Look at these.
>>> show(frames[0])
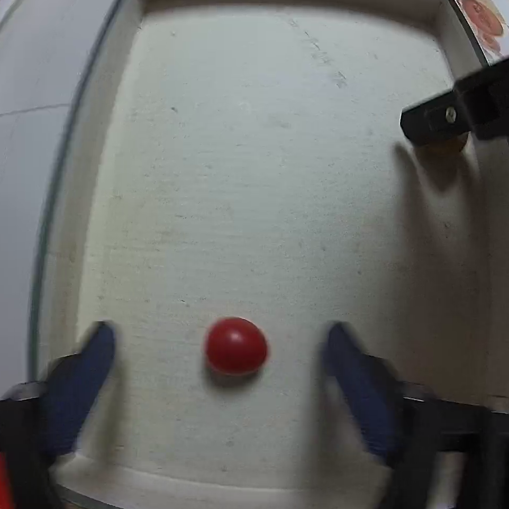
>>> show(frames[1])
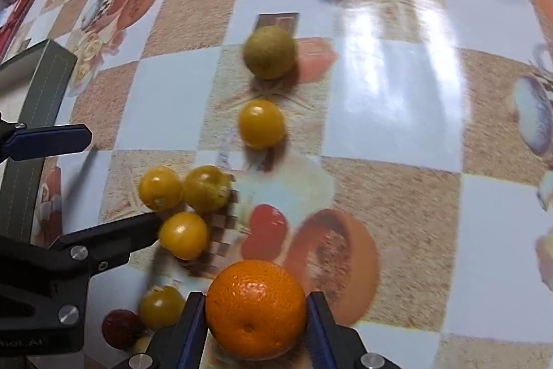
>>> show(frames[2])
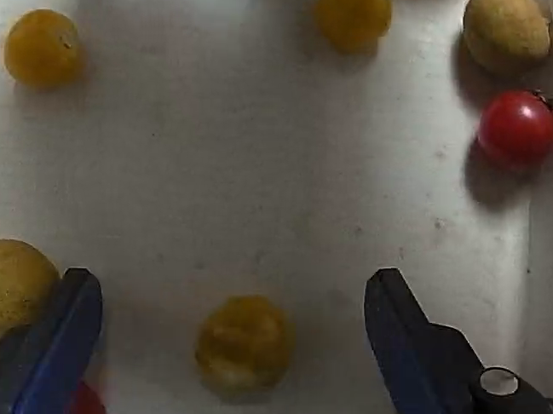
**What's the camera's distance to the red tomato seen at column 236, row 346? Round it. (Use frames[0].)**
11 cm

